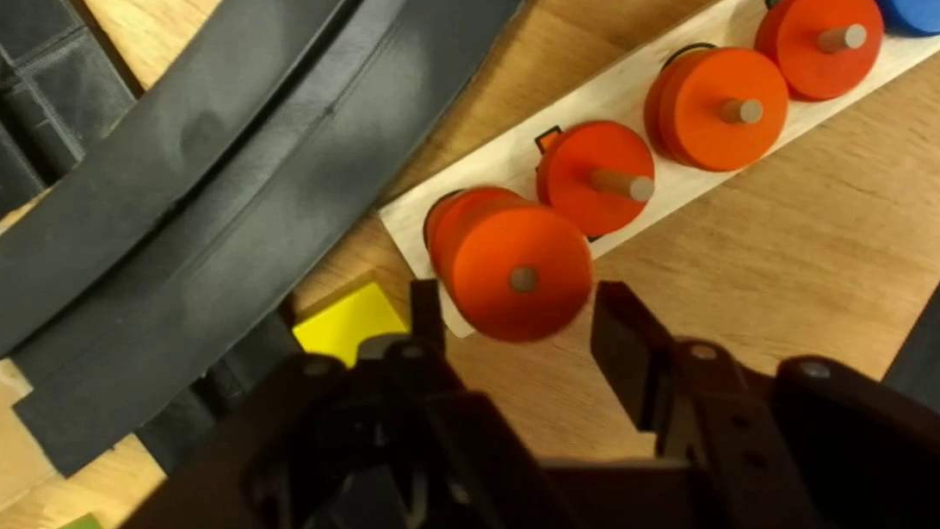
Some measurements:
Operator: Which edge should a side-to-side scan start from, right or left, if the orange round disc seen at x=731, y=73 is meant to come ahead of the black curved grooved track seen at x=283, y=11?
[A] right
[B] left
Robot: [A]
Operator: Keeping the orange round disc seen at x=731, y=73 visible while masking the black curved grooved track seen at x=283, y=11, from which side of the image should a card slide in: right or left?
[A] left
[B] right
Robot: [A]
